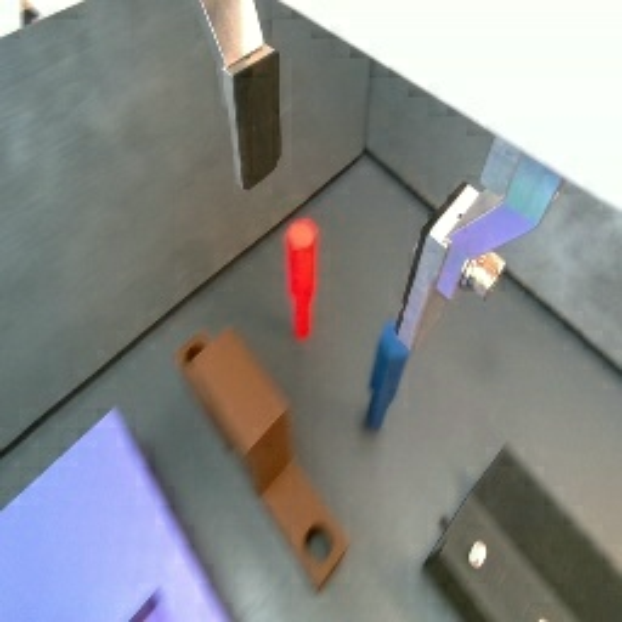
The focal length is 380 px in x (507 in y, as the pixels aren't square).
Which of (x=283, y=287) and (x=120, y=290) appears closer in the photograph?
(x=120, y=290)

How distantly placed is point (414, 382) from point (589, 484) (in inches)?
5.81

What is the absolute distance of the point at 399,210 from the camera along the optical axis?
44.3 centimetres

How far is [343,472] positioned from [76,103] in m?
0.321

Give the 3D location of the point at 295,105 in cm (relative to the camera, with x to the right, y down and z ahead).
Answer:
(-0.9, -17.3, 42.0)

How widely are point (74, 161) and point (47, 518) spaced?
213mm

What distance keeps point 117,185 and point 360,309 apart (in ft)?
0.792

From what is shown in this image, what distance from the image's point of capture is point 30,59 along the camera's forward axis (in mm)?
299

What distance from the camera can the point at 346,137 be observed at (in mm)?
461

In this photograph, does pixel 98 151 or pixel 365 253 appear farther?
pixel 365 253

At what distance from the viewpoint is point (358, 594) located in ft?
0.888

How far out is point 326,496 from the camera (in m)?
0.300

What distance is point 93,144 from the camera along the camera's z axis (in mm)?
326

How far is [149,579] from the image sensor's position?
22.7 centimetres

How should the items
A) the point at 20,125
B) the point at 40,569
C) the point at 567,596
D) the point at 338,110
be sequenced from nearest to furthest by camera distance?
the point at 40,569 → the point at 567,596 → the point at 20,125 → the point at 338,110

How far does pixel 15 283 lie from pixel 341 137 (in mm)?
347

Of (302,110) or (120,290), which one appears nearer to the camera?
(120,290)

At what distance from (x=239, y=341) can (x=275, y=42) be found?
0.906 feet

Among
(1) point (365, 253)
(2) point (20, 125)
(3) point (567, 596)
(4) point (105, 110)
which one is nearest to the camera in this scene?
(3) point (567, 596)

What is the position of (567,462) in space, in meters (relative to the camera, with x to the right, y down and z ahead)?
(0.218, 0.093, 0.312)

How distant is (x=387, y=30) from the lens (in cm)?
7.3

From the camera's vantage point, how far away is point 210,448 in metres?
0.317

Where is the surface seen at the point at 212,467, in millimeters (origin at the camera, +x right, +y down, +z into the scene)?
(-74, 94, 310)
